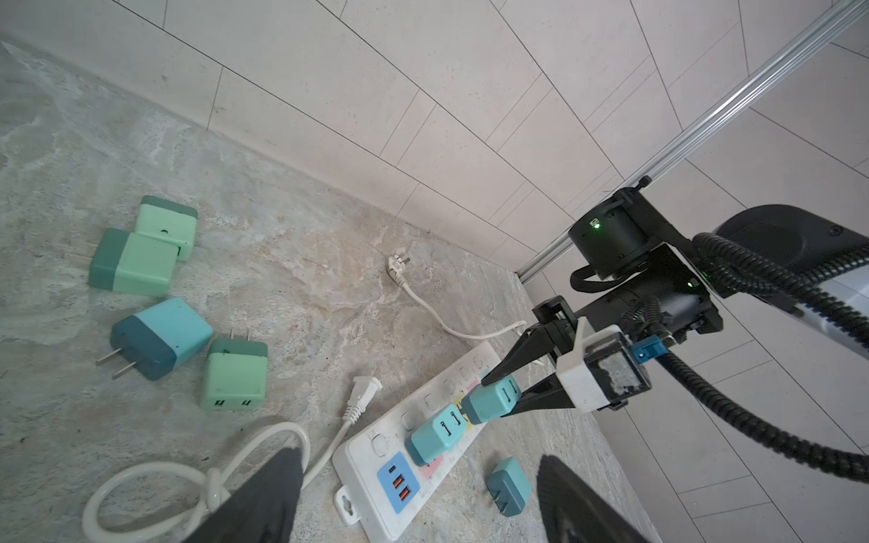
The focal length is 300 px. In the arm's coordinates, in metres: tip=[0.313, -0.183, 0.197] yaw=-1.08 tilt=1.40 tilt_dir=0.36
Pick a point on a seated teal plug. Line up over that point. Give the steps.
Seated teal plug: pixel (487, 402)
Spot straight below the gripper: below the image
Gap right in the image ~ 0.154 m
Gap up in the image ~ 0.120 m
Image right, in the arm's axes = (cos(yaw), sin(yaw)) = (cos(-1.08), sin(-1.08)) = (0.471, -0.882)
Image up, in the arm's axes = (-sin(yaw), cos(yaw)) = (0.882, 0.471)
Move = gap right * image right + gap up * image up = 0.154 * (0.471, -0.882) + 0.120 * (0.882, 0.471) = (0.178, -0.079) m
New position = tip + move = (0.313, -0.183) + (0.178, -0.079) = (0.491, -0.262) m
Length of the move = sqrt(0.178**2 + (-0.079)**2) = 0.195 m
Lined up before the move (within 0.02 m)? 0.195 >= 0.02, so no
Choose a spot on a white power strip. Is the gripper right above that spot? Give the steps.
White power strip: pixel (372, 451)
Spot straight below the gripper: below the image
Gap right in the image ~ 0.067 m
Gap up in the image ~ 0.074 m
Image right, in the arm's axes = (cos(yaw), sin(yaw)) = (cos(-1.08), sin(-1.08)) = (0.471, -0.882)
Image up, in the arm's axes = (-sin(yaw), cos(yaw)) = (0.882, 0.471)
Move = gap right * image right + gap up * image up = 0.067 * (0.471, -0.882) + 0.074 * (0.882, 0.471) = (0.097, -0.024) m
New position = tip + move = (0.313, -0.183) + (0.097, -0.024) = (0.410, -0.207) m
Length of the move = sqrt(0.097**2 + (-0.024)**2) = 0.100 m
Lined up (within 0.02 m)? 0.100 >= 0.02, so no
